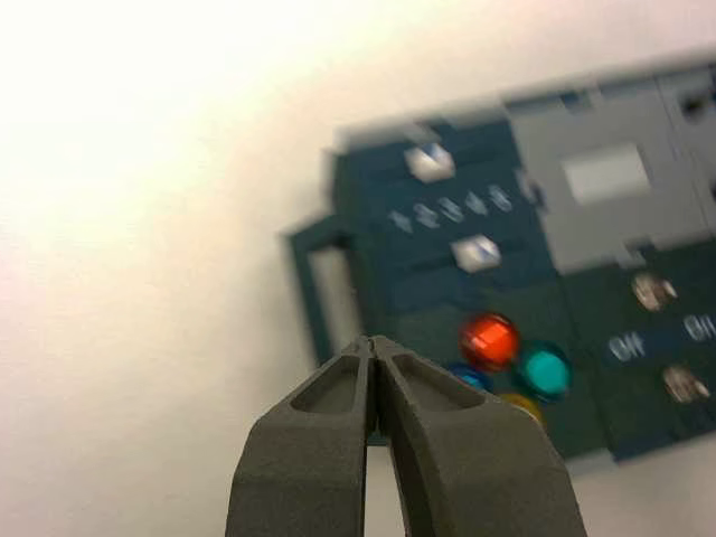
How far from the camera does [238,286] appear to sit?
349 mm

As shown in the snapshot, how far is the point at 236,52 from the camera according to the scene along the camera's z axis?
37.9 cm

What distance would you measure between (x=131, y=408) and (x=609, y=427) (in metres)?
0.302

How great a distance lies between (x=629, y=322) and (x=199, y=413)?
279 millimetres

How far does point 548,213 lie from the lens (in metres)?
0.287

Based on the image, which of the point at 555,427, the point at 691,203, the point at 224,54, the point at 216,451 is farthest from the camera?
the point at 224,54

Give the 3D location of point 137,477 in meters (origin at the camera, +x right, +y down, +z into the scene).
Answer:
(-0.151, 0.143, 0.322)

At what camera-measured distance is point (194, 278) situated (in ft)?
1.140

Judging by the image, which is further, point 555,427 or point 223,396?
point 223,396

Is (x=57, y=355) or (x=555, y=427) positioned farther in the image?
(x=57, y=355)

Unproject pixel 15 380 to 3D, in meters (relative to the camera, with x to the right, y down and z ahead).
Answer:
(-0.239, 0.078, 0.325)

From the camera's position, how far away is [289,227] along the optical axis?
0.360 m

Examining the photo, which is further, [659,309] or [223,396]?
[223,396]

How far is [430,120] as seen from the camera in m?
0.289

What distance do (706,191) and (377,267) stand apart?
206 millimetres

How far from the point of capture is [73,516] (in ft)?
1.033

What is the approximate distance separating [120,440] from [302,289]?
0.181m

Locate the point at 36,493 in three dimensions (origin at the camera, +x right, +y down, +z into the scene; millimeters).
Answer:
(-217, 153, 315)

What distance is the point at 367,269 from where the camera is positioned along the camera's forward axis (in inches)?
10.69

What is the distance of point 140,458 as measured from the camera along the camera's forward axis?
0.324m

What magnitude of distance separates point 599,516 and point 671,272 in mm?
182

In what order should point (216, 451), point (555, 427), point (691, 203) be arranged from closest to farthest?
point (555, 427) < point (691, 203) < point (216, 451)

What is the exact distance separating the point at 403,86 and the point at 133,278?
0.828ft
